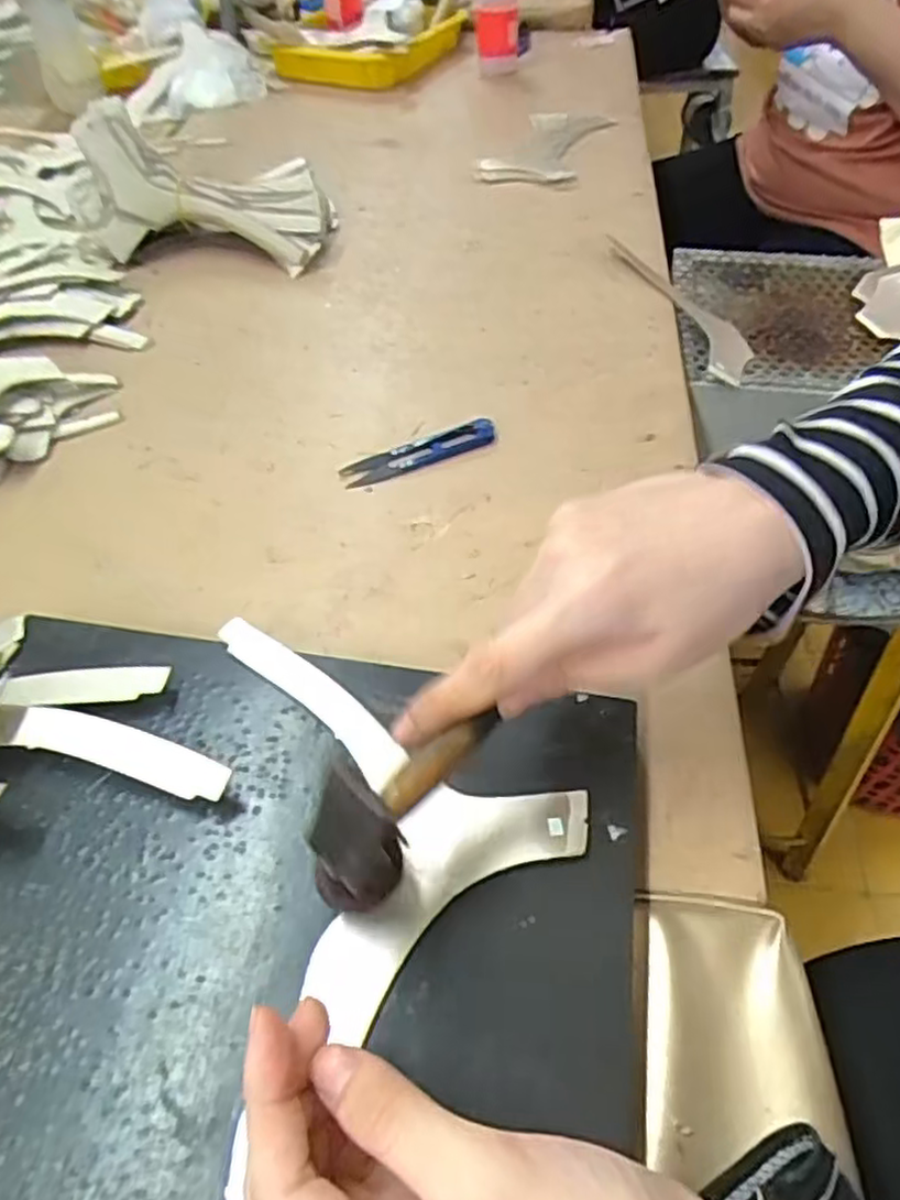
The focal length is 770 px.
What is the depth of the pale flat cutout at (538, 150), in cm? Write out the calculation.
Endpoints: (475, 175), (615, 123)
Real size ≈ 16.3 cm
Apparent size = sqrt((615 - 475)^2 + (175 - 123)^2) = 149 px
Depth = focal length * real size / apparent size = 770 * 16.3 / 149 = 84.2 cm
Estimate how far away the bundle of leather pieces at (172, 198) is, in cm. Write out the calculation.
Endpoints: (71, 134), (338, 222)
Real size ≈ 24.2 cm
Apparent size = sqrt((338 - 71)^2 + (222 - 134)^2) = 281 px
Depth = focal length * real size / apparent size = 770 * 24.2 / 281 = 66.3 cm
